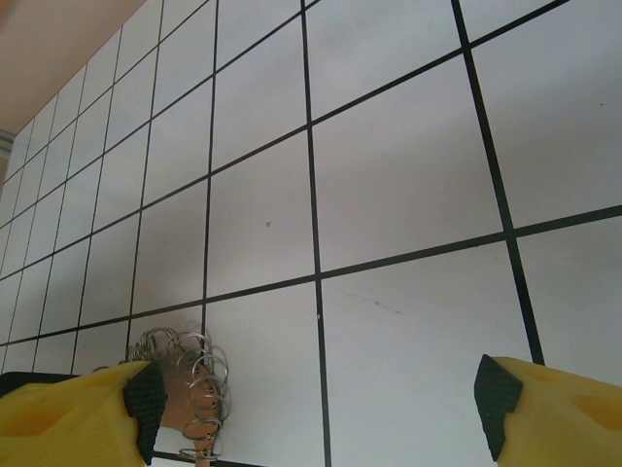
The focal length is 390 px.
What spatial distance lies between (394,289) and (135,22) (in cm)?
49.8

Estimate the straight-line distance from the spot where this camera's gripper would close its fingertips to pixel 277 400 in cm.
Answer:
13.3

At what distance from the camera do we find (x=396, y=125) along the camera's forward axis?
20.8 cm

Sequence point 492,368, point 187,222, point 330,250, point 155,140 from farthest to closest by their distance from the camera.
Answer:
point 155,140 > point 187,222 > point 330,250 > point 492,368

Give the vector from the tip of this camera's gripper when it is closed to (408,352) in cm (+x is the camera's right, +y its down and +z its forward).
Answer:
(4.2, 1.8, 8.1)

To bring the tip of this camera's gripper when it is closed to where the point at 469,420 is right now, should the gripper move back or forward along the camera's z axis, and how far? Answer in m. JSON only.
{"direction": "forward", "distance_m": 0.059}

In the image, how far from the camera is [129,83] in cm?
44.9

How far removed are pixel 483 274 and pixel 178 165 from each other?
27.0cm

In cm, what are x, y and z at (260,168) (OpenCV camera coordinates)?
(-3.5, -4.8, 26.8)

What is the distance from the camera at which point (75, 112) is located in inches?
21.54

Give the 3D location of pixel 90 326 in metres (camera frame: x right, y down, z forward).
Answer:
(-0.212, 0.086, 0.367)

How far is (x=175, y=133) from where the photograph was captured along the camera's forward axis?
1.162 feet

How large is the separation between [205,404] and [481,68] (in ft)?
0.803

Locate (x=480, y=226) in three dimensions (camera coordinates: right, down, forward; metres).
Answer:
(0.075, -0.005, 0.168)

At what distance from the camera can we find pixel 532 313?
5.84 inches

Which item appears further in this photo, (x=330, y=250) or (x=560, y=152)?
(x=330, y=250)

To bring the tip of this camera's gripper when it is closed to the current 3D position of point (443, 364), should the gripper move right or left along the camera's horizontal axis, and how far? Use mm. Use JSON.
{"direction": "right", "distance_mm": 55}

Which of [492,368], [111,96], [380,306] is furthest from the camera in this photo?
[111,96]

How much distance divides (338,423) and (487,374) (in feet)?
0.390

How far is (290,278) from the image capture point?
0.748 ft

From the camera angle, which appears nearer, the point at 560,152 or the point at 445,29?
the point at 560,152

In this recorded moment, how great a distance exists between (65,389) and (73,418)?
0.013 meters

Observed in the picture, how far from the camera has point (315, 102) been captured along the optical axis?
0.250m

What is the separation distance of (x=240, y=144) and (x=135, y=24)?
327 mm

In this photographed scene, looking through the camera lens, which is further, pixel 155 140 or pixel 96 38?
pixel 96 38

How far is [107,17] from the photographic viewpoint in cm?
52.2

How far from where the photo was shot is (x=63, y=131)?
0.561 metres
